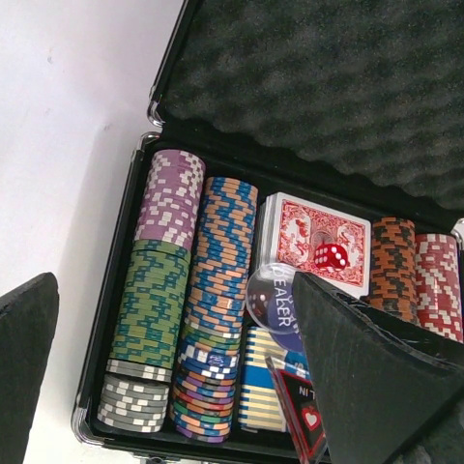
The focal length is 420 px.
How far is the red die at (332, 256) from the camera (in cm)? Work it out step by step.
Actual span: about 2.3 cm
Edges: (315, 256), (347, 256)
Span in the image = 347 - 315 = 32 px
Distance = focal length * actual span / span in the image = 420 * 2.3 / 32 = 30.2 cm
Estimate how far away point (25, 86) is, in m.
0.317
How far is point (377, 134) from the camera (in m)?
0.305
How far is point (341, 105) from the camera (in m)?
0.288
